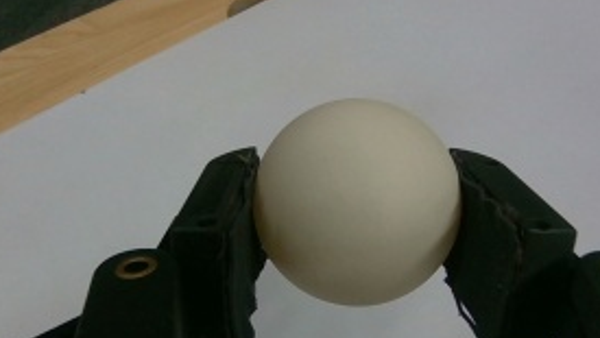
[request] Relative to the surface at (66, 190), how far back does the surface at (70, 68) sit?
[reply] 84 millimetres
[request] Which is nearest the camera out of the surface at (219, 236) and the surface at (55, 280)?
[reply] the surface at (219, 236)
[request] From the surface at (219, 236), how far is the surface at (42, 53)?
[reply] 334 millimetres
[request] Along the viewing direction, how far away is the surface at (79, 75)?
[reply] 332 millimetres
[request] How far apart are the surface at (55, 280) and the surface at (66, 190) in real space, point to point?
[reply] 51 millimetres
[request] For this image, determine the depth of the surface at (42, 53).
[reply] 343 millimetres
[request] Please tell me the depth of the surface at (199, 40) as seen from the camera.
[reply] 326 millimetres
